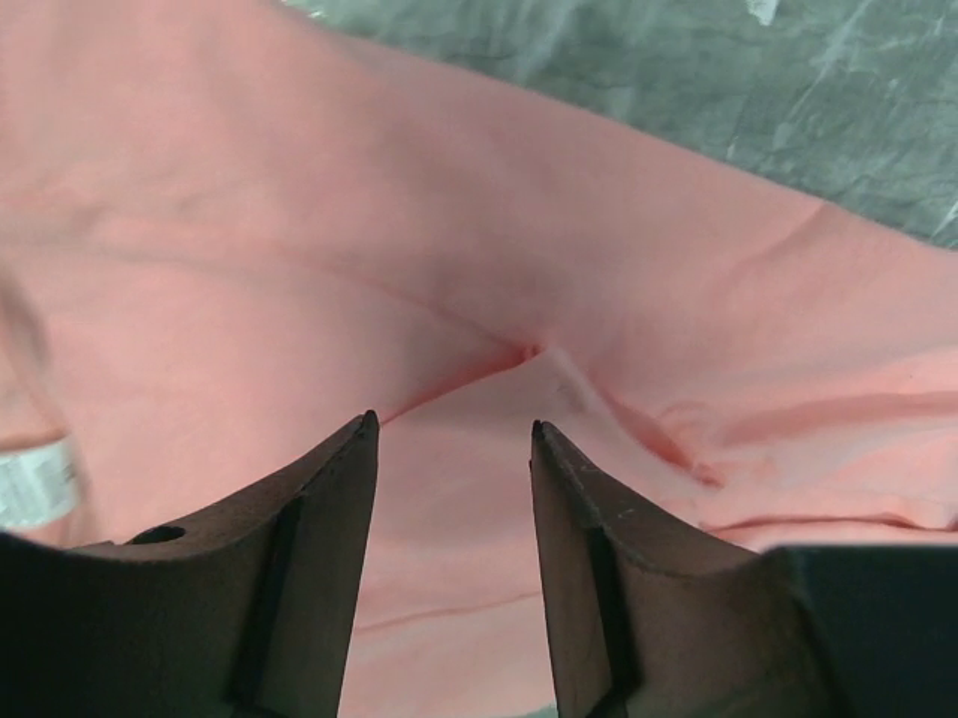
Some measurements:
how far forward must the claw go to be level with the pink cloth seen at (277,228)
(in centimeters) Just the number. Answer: 4.7
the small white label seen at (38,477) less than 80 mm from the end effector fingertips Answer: No.
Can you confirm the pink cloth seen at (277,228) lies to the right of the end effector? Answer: No.
